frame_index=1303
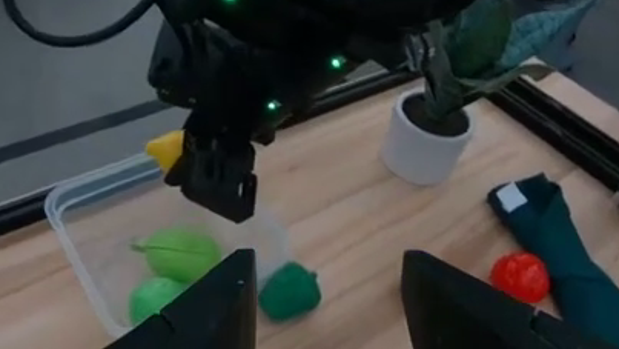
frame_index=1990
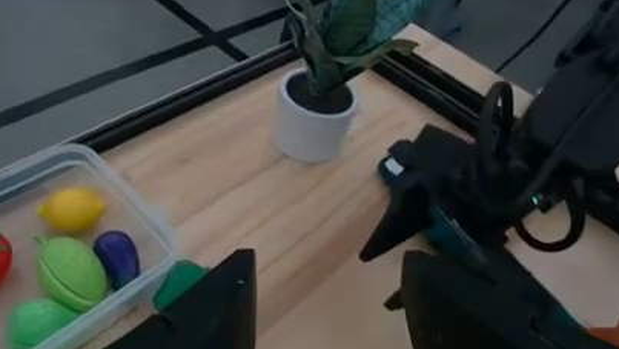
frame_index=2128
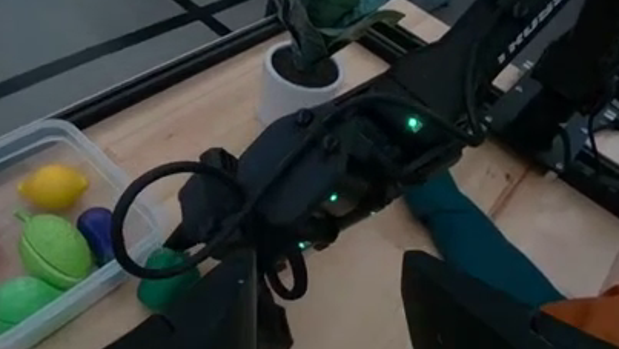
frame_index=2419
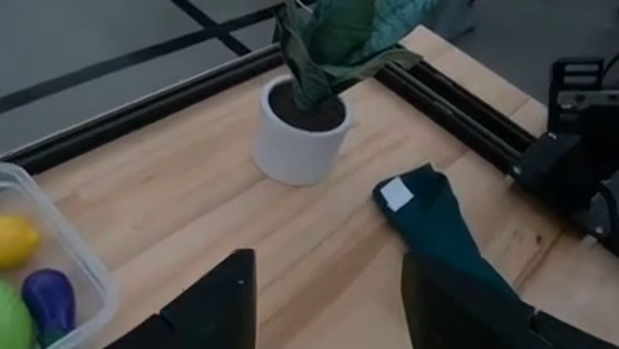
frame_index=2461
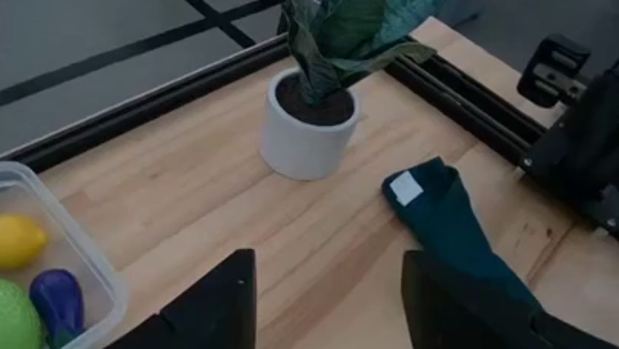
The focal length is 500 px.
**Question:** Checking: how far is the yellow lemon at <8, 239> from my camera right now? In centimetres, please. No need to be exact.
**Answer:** The camera sees the yellow lemon at <8, 239> at a depth of 37 cm.

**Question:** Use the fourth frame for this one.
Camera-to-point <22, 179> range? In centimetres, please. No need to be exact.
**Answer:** Point <22, 179> appears at a camera distance of 38 cm.

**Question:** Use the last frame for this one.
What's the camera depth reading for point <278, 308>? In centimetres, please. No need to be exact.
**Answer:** Point <278, 308> sits 43 cm from the camera.

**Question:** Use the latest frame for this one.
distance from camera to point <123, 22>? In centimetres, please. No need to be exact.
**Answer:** Seen from the camera, point <123, 22> lies at a depth of 206 cm.

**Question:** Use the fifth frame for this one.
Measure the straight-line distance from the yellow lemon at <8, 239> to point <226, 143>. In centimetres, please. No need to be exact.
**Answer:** The segment joining the yellow lemon at <8, 239> and point <226, 143> has a length of 24 cm.

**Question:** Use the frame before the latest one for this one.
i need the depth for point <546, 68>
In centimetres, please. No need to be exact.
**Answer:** The distance from the camera to point <546, 68> is 282 cm.

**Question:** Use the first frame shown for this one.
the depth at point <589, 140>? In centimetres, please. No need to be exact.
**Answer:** The range from the camera to point <589, 140> is 73 cm.

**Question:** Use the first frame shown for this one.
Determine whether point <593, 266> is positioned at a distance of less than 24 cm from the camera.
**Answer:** No

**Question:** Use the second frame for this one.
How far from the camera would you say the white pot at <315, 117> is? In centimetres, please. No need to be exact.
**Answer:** Measured from the camera, the white pot at <315, 117> is 57 cm away.

